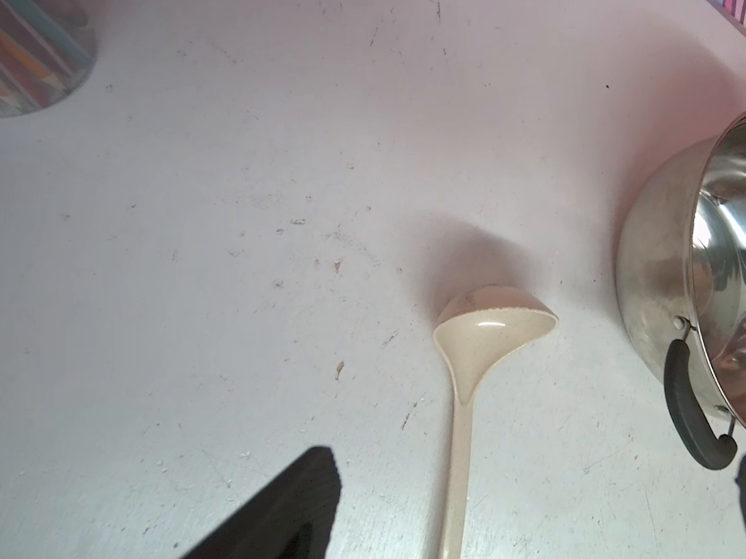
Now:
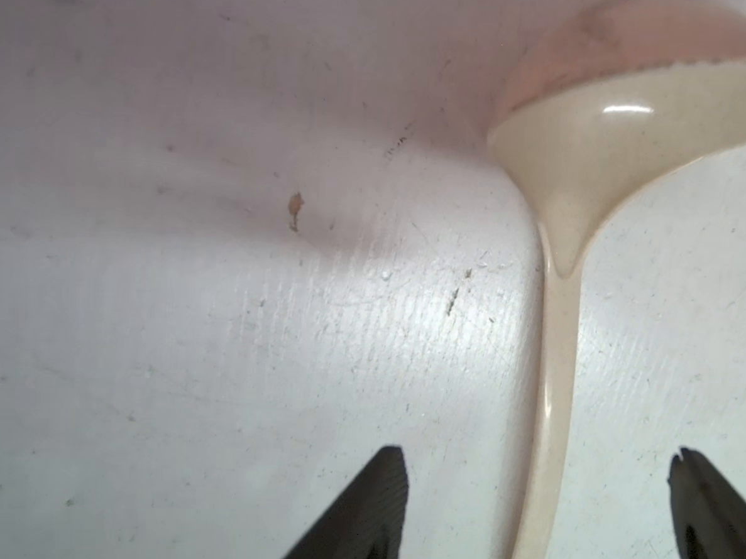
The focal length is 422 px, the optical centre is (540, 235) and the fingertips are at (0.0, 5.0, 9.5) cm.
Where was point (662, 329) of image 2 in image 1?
[521, 443]
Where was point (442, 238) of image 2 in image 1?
[404, 385]
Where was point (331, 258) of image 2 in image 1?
[350, 394]
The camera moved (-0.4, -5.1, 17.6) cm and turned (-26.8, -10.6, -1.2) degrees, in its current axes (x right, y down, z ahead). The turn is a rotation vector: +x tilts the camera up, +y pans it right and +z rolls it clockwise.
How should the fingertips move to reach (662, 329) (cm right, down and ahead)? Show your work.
Match in image 1: (521, 443)
Lens distortion: small, but non-square pixels can throw off triangulation
Depth ≈ 18.7 cm
Right of the camera ≈ 5.4 cm
Down from the camera ≈ 3.9 cm
Offset = (right, down, depth) - fingertips = (5.4, 3.9, 18.7) - (0.0, 5.0, 9.5) = (5.4, -1.1, 9.2) cm
Between the fingers? no
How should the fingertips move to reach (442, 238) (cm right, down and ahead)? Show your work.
Match in image 1: (404, 385)
Lens distortion: small, but non-square pixels can throw off triangulation
Depth ≈ 14.2 cm
Right of the camera = (x - centre x) × depth / focal length = (442 - 540) × 14.2 / 422 = -3.3 cm
Down from the camera = (y - centre y) × depth / focal length = (238 - 235) × 14.2 / 422 = 0.1 cm
Offset = (right, down, depth) - fingertips = (-3.3, 0.1, 14.2) - (0.0, 5.0, 9.5) = (-3.3, -4.9, 4.7) cm
Between the fingers? no
